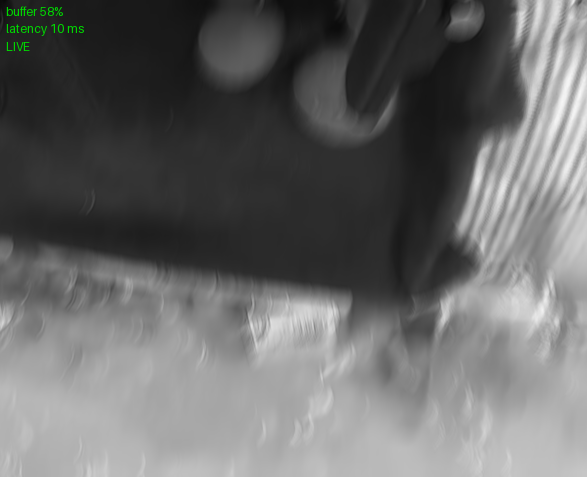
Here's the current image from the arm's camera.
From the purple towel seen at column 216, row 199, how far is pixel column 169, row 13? 0.111 metres.
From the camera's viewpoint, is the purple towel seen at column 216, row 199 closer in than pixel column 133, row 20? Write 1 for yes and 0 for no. 0
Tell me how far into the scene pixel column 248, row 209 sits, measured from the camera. 0.262 metres.
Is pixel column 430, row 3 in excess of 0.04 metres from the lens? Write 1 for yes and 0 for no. 1
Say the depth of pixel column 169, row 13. 0.179 metres.
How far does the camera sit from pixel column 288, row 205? 0.255 metres.
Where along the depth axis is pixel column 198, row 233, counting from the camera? 0.270 metres.
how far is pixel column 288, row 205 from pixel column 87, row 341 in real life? 0.194 metres.
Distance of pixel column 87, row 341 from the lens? 0.328 metres.
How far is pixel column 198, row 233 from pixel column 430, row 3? 0.215 metres.
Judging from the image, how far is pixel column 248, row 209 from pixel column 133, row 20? 0.120 metres.
